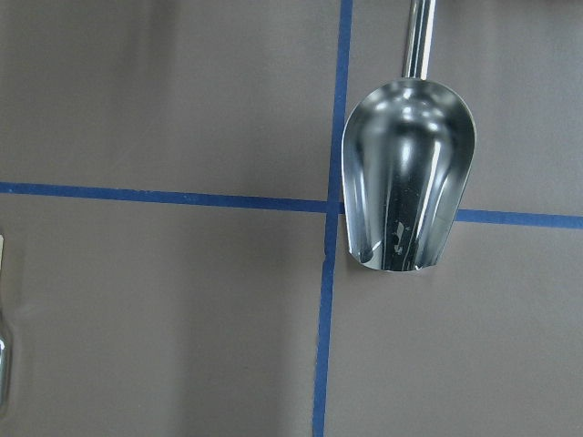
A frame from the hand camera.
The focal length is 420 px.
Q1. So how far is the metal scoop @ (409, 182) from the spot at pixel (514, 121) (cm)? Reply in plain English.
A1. The straight-line distance between the metal scoop @ (409, 182) and the spot at pixel (514, 121) is 11 centimetres.

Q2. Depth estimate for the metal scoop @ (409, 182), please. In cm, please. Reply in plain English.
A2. The metal scoop @ (409, 182) has a depth from the camera of 32 centimetres.

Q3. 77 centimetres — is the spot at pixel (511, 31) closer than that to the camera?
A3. Yes

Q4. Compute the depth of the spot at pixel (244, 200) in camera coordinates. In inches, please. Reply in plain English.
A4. The range from the camera to the spot at pixel (244, 200) is 14 inches.

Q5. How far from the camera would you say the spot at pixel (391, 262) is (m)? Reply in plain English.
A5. The distance from the camera to the spot at pixel (391, 262) is 0.33 metres.

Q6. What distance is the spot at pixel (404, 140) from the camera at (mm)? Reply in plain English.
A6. The z-distance from the camera to the spot at pixel (404, 140) is 316 millimetres.

